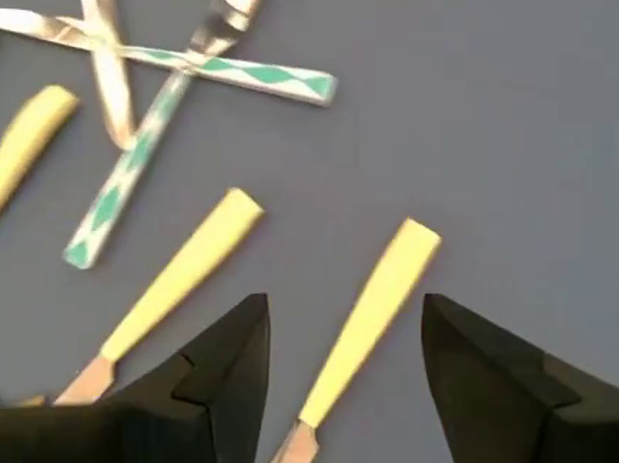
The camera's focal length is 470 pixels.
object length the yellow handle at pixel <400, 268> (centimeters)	11
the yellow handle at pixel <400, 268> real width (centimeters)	2
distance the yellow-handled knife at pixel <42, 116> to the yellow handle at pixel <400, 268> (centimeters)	21
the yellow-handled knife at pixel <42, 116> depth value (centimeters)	26
